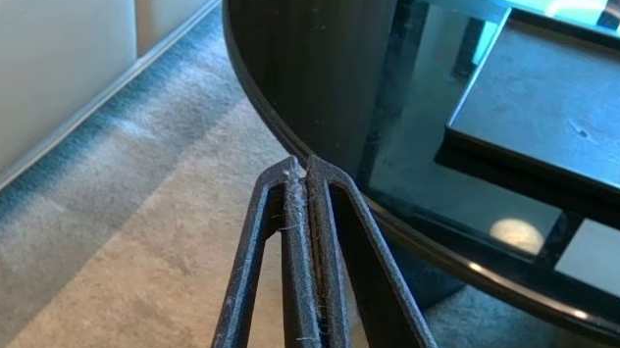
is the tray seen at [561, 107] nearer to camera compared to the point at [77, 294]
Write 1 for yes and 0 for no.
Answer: 1
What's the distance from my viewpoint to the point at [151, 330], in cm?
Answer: 91.4
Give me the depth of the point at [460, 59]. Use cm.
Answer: 68.9
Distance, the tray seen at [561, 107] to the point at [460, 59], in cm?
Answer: 11.3
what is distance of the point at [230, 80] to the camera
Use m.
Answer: 1.371
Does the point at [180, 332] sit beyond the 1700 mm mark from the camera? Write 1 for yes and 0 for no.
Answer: 0
